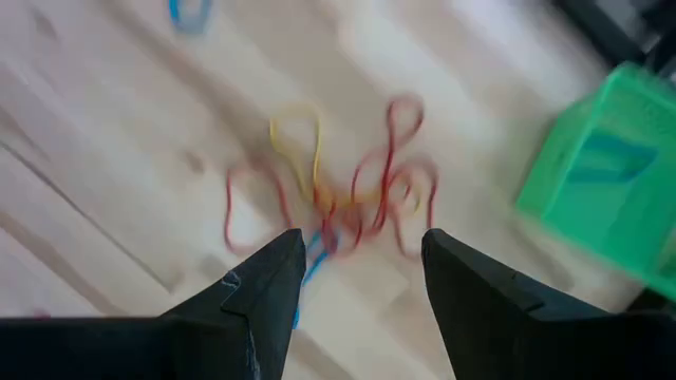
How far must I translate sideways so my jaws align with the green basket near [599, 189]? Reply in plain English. With respect to the gripper tips, the lateral displacement of the green basket is 199 millimeters right.
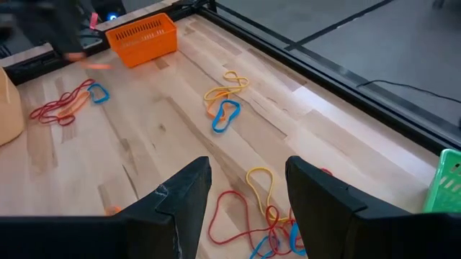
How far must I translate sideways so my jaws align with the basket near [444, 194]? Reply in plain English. With respect to the gripper tips, the lateral displacement of the basket near [444, 194] is 241 millimeters right.
